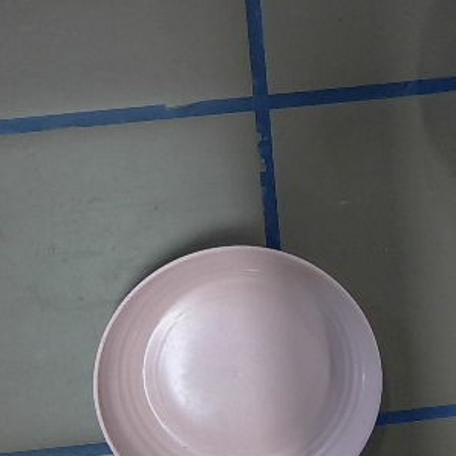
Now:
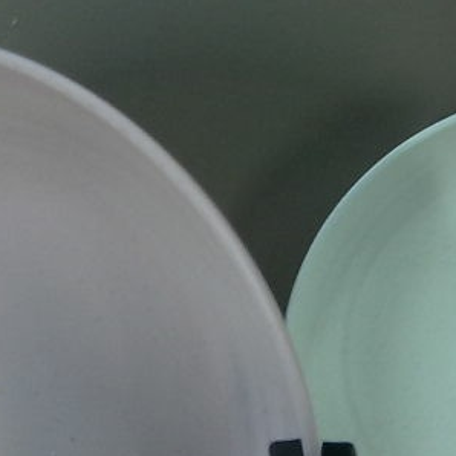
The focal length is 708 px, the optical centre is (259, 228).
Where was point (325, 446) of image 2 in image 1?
on the gripper
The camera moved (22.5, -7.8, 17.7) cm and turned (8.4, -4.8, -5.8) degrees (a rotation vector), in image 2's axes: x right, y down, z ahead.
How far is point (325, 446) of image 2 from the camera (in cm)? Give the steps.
Same point in image 1: it moves with the camera, so can't triangulate
Depth by eye ≈ 15.5 cm
